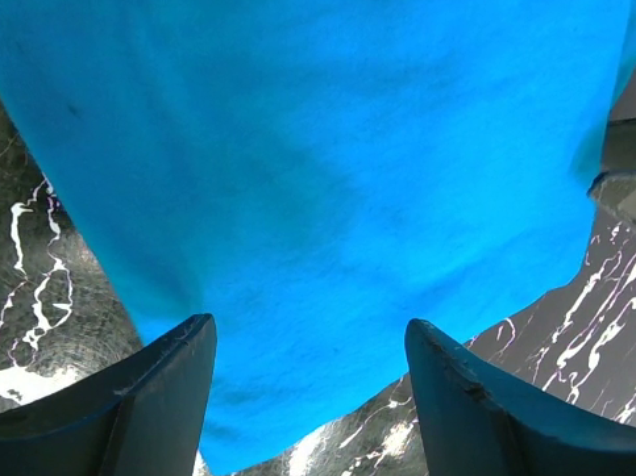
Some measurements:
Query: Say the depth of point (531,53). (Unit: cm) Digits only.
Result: 17.6
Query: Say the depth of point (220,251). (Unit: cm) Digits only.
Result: 15.5
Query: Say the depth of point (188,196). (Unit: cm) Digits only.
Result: 14.4
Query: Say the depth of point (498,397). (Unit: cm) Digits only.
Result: 8.6
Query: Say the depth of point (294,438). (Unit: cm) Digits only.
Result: 20.2
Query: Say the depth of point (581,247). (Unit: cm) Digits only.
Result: 25.3
